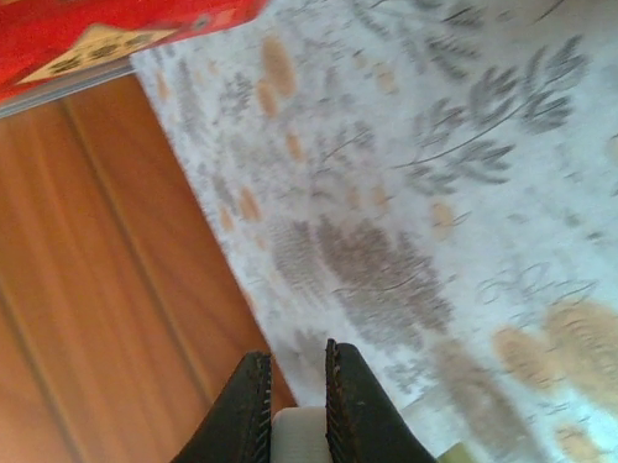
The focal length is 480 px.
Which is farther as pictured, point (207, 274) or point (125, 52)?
point (207, 274)

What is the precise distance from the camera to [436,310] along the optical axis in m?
0.249

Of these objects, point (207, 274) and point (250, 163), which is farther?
point (207, 274)

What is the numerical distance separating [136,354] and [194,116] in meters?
0.432

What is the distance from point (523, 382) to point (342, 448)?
0.558 ft

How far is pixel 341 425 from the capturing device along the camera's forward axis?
68mm

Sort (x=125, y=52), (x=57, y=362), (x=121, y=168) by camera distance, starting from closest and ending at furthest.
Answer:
1. (x=125, y=52)
2. (x=57, y=362)
3. (x=121, y=168)

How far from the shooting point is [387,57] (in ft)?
0.628

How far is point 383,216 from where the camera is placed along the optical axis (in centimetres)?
25.4

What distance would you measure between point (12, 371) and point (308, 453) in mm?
796

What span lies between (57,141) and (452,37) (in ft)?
2.569

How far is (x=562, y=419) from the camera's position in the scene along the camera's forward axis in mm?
199

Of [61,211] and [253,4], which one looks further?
[61,211]

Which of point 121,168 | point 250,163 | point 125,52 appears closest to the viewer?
point 125,52

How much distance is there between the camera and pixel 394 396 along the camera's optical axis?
36.3 cm

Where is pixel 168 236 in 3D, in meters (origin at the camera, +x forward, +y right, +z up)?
(0.812, -0.239, -0.008)

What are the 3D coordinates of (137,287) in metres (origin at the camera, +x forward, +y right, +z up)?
(0.786, -0.283, -0.092)

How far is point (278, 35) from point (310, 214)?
12.9 centimetres

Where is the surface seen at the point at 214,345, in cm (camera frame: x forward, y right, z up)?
(81.2, -16.0, -19.1)

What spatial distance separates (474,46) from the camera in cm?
15.2

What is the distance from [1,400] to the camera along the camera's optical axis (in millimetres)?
705

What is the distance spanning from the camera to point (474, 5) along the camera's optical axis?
144mm

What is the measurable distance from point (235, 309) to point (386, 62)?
0.685 m
